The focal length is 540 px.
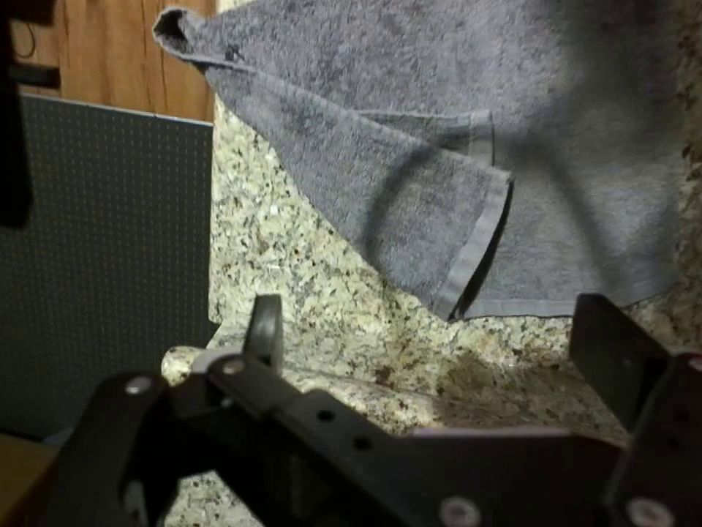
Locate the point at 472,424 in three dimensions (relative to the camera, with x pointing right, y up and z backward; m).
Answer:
(0.101, -0.134, -0.451)

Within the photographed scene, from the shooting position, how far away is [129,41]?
1.34 m

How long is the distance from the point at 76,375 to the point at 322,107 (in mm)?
1719

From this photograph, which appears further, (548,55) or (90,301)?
(90,301)

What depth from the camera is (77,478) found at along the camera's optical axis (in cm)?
8.2

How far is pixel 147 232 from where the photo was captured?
1546mm

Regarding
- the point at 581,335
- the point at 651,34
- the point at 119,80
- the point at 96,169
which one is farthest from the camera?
the point at 96,169

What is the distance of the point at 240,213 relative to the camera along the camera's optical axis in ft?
1.72

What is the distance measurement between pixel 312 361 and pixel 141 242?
1211mm

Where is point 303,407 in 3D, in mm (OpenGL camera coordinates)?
(-9, -25, -94)

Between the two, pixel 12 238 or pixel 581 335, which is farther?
pixel 12 238

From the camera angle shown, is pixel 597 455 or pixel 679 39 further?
pixel 679 39

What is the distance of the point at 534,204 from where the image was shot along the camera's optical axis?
47.6 cm

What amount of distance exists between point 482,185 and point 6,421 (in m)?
2.18

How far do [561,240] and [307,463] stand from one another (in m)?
0.45

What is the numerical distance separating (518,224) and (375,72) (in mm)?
183

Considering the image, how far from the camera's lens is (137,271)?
63.28 inches

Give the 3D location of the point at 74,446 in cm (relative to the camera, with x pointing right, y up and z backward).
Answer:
(-4.7, -3.1, -8.9)

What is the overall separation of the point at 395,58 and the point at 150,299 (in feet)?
4.58

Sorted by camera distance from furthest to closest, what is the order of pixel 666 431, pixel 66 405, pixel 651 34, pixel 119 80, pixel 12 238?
pixel 66 405 > pixel 12 238 > pixel 119 80 > pixel 651 34 > pixel 666 431

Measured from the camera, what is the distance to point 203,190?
1.47m

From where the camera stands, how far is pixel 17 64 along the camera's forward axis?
4.583 ft

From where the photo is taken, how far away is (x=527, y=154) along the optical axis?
0.45 meters
